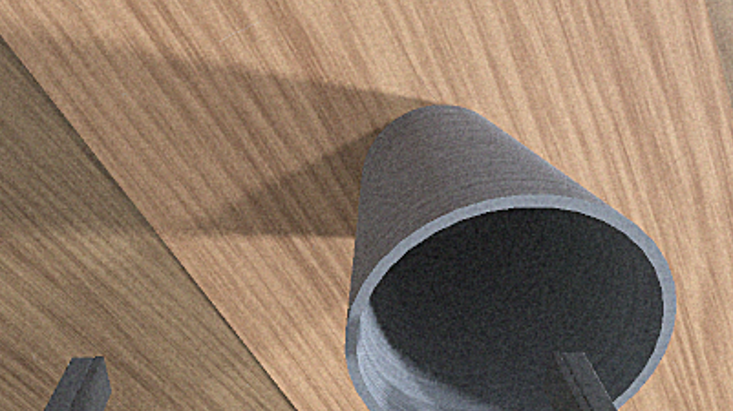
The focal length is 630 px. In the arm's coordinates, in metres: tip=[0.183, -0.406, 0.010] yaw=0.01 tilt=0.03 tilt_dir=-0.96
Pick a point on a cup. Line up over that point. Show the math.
Cup: at (490, 285)
Spot straight below the gripper: (317, 189)
Gap right in the image ~ 0.061 m
Gap up in the image ~ -0.021 m
Image right, in the arm's axes = (cos(yaw), sin(yaw)) = (cos(0.01), sin(0.01)) = (1.000, 0.010)
Image up, in the arm's axes = (-sin(yaw), cos(yaw)) = (-0.010, 1.000)
Move = gap right * image right + gap up * image up = 0.061 * (1.000, 0.010) + (-0.021) * (-0.010, 1.000) = (0.061, -0.020) m
New position = tip + move = (0.183, -0.406) + (0.061, -0.020) = (0.244, -0.426) m
Length of the move = sqrt(0.061**2 + (-0.020)**2) = 0.064 m
Lined up before moving (within 0.02 m)? 0.064 >= 0.02, so no
